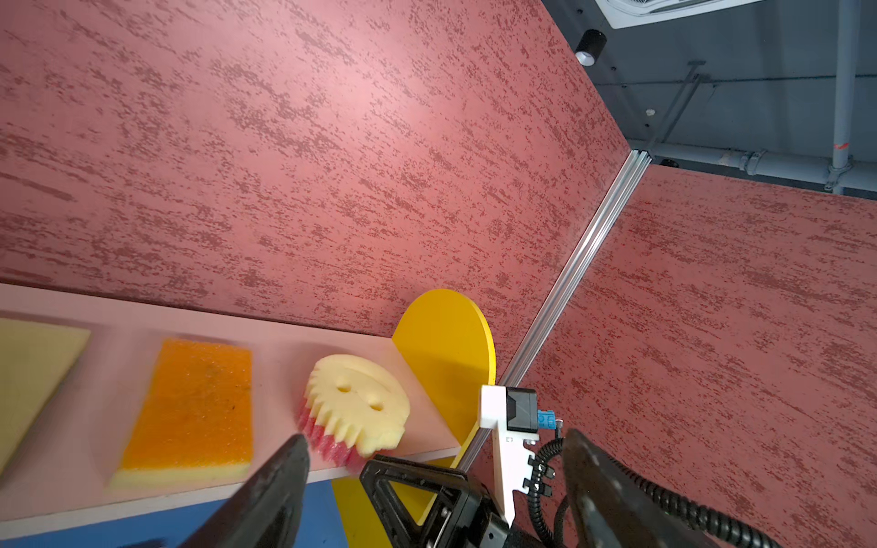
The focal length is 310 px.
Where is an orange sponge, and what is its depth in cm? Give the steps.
Position in the image: (193, 403)
Opposite edges: (181, 486), (182, 338)
Span in the image = √((182 − 181)² + (486 − 338)²) = 148 px
Physical span ≈ 11.4 cm
Depth = focal length × physical span ÷ span in the image = 310 × 11.4 ÷ 148 = 23.9 cm
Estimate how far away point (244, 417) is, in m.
0.232
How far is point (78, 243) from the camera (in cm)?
31.3
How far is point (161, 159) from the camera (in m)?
0.315
